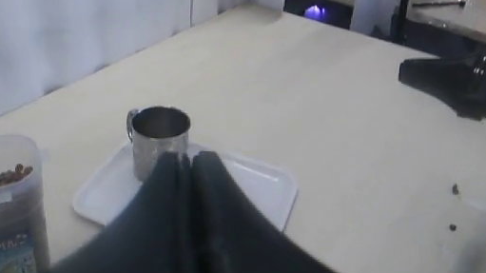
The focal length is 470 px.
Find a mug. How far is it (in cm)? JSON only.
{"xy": [156, 129], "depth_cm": 67.4}
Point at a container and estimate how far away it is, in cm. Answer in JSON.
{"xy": [2, 217], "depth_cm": 40.2}
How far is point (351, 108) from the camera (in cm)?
80.0
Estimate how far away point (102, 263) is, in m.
0.065
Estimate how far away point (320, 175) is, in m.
0.652
